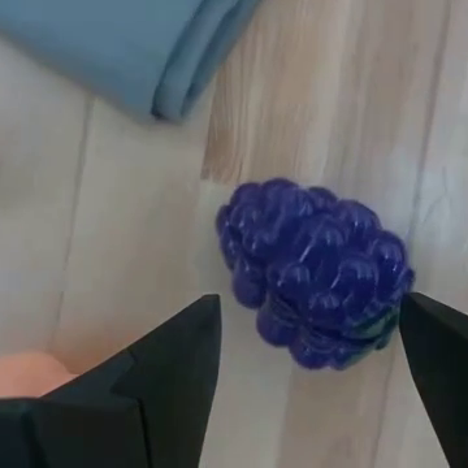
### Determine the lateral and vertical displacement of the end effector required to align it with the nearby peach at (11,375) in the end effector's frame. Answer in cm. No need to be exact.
9 centimetres to the left and 3 centimetres down

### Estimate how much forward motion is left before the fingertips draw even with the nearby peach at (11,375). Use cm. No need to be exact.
1 centimetre

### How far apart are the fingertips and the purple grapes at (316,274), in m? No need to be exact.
0.01 metres

